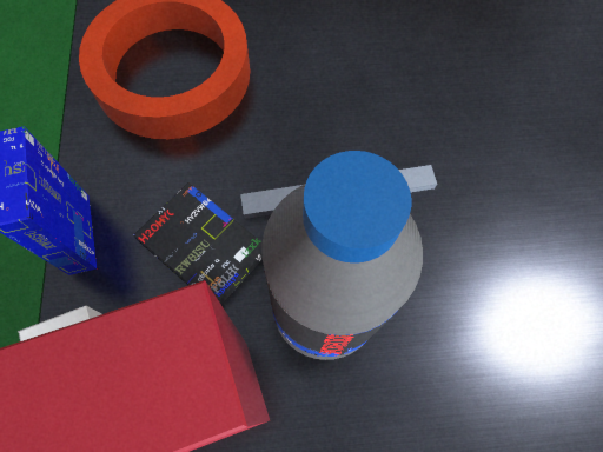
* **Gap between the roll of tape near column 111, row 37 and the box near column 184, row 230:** 3.8 cm
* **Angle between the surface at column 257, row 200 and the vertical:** 90 deg
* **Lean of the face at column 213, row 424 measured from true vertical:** 90 deg
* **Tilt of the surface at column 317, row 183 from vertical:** 90 deg
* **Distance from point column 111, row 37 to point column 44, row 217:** 14.9 cm
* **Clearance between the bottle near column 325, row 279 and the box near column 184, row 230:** 1.5 cm
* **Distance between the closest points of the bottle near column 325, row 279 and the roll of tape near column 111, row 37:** 10.6 cm
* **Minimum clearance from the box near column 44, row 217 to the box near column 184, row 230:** 2.4 cm
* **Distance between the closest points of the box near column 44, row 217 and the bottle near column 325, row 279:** 10.1 cm
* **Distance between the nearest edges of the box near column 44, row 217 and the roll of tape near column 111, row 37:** 4.9 cm
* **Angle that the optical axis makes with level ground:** 68 deg
